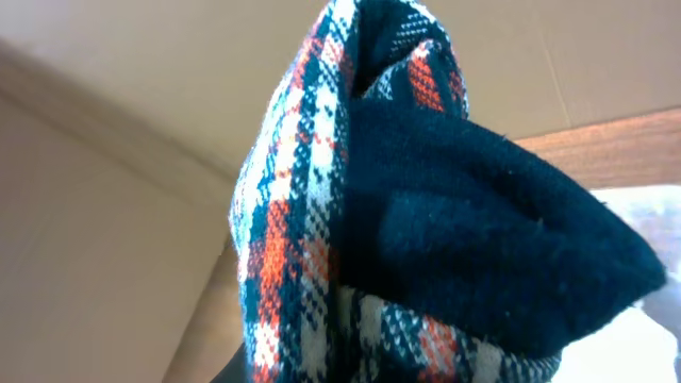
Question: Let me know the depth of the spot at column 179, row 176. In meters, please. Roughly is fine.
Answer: Roughly 0.89 m.

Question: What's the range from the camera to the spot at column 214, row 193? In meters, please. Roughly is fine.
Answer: Roughly 0.96 m.

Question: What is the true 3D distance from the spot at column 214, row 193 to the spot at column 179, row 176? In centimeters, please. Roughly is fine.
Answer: 10 cm or so.

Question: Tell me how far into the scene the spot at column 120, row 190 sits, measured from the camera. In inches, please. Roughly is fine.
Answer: I'd say 31 in.

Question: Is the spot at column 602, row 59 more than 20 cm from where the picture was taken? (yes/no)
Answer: yes

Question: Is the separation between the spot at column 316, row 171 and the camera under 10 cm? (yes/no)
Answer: yes

